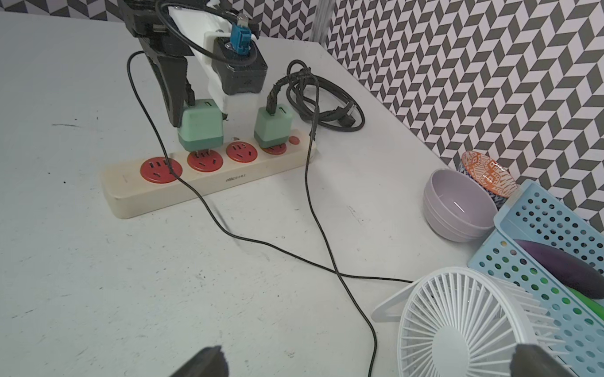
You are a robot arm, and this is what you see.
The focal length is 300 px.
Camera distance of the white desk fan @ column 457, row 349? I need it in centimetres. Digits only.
21.1
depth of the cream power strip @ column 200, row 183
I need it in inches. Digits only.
14.2
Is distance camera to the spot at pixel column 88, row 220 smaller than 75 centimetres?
Yes.
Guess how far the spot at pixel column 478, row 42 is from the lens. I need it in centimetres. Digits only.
50.3
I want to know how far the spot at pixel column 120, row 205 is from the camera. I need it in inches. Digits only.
12.4
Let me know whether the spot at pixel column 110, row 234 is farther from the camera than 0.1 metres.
Yes.
